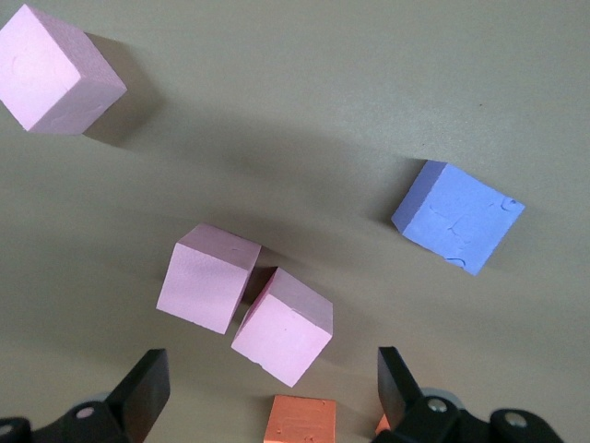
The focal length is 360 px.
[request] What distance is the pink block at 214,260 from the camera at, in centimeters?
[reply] 27 centimeters
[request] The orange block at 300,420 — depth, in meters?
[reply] 0.33 meters
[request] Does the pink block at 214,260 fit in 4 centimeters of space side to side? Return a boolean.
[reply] false
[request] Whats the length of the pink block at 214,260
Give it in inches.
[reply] 3 inches
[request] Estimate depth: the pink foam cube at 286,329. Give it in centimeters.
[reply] 28 centimeters
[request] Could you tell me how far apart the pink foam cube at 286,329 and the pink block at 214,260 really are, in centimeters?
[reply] 8 centimeters
